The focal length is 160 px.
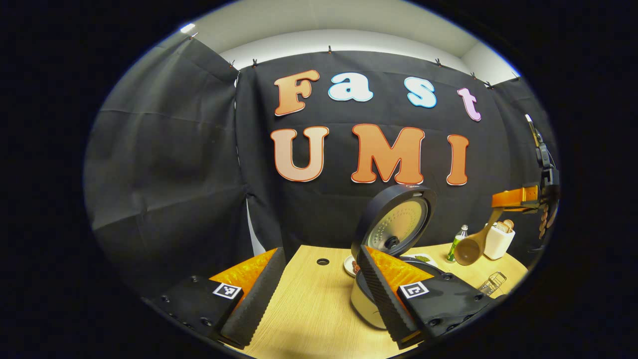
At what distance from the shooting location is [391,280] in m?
0.079

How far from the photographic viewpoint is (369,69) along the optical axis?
0.652 metres

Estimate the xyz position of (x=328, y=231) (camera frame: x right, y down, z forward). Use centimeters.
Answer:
(4.7, 30.5, 83.9)

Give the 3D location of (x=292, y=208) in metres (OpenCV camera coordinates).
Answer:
(-0.155, 0.163, 0.883)

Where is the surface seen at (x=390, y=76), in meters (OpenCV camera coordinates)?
(0.396, -0.683, 0.637)

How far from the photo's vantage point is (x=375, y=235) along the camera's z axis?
32.9 cm

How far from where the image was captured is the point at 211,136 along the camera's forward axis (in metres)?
0.650

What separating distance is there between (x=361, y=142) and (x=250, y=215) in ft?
2.603

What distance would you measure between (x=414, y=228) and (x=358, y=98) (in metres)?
0.709

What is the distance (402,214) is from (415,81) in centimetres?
88.9

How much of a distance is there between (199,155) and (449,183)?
1.271 m

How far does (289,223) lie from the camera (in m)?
0.940

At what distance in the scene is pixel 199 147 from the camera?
57.4 centimetres

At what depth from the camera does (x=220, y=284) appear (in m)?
0.063

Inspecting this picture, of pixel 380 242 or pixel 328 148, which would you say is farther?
pixel 328 148

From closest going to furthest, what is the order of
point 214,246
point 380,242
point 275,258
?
point 275,258 < point 380,242 < point 214,246

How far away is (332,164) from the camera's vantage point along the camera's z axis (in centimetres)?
76.4

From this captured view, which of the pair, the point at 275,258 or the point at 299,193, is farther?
the point at 299,193

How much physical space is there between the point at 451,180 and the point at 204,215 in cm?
125.5

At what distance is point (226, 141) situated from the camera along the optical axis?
761 mm

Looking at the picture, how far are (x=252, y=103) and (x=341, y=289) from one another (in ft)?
3.866

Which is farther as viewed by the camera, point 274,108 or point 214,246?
point 274,108

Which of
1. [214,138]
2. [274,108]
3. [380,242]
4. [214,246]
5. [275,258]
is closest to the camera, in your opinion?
[275,258]
